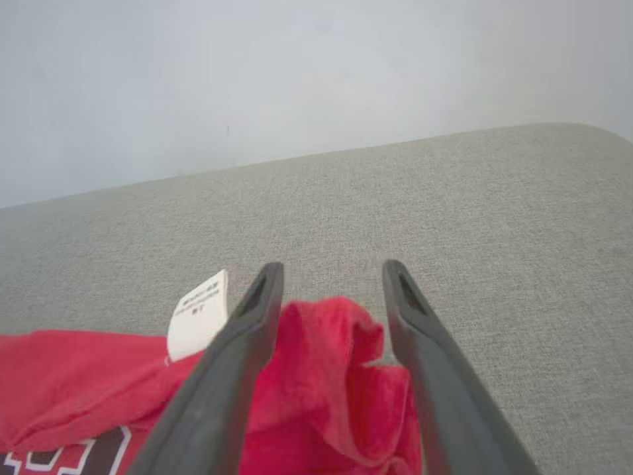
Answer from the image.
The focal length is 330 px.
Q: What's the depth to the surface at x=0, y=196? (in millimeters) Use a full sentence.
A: Looking through the camera, the surface at x=0, y=196 is about 678 millimeters away.
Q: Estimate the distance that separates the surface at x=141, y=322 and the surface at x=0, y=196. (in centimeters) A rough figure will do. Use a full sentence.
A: As the crow flies, the surface at x=141, y=322 to the surface at x=0, y=196 is 71 centimeters.
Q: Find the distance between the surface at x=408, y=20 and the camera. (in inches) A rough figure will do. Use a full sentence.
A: Measured from the camera, the surface at x=408, y=20 is 17 inches away.
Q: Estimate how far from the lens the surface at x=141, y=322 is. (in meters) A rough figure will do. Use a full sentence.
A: In camera coordinates, the surface at x=141, y=322 has a depth of 0.22 meters.
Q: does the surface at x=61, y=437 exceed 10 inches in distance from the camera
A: No.
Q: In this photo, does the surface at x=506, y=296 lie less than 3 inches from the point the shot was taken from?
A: No.
